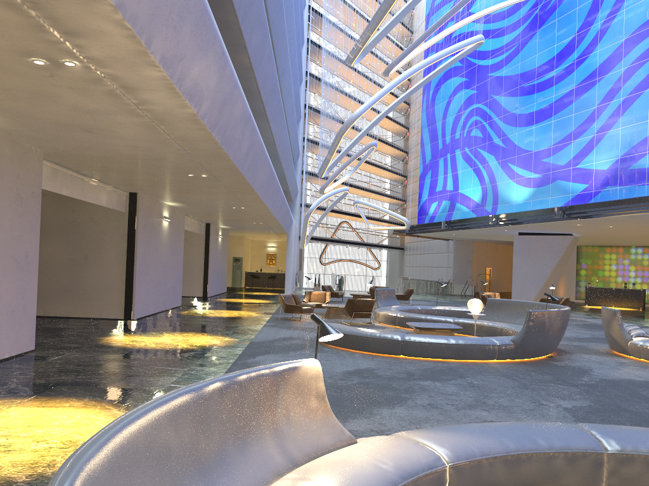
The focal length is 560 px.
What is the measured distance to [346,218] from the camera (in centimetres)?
5239

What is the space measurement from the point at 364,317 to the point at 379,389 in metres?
8.60

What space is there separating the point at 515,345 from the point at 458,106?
2903cm

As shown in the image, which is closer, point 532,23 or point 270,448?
point 270,448

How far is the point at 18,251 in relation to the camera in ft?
29.6

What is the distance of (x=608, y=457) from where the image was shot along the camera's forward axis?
13.8 ft

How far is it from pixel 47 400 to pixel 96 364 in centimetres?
225

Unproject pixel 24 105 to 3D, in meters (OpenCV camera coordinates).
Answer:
(-3.63, -1.90, 6.79)

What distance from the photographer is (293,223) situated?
3141cm

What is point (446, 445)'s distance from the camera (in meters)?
3.97

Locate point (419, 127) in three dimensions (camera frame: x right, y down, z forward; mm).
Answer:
(9524, -13556, 56464)

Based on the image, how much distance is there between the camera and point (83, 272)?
15.1 meters

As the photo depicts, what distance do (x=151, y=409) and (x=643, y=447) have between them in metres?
3.67

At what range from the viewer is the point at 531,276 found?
32422 mm

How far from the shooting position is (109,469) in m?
1.98

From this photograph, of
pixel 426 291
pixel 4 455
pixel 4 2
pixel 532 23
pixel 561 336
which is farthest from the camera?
pixel 426 291

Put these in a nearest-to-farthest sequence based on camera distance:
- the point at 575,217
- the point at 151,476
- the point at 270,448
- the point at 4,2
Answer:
the point at 151,476
the point at 270,448
the point at 4,2
the point at 575,217

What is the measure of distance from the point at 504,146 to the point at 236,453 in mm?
31448

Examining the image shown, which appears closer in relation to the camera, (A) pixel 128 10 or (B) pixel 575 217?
(A) pixel 128 10

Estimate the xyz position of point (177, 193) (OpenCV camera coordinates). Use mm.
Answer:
(-3931, -1847, 15050)

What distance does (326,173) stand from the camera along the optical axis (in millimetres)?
28410

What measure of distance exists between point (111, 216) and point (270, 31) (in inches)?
283
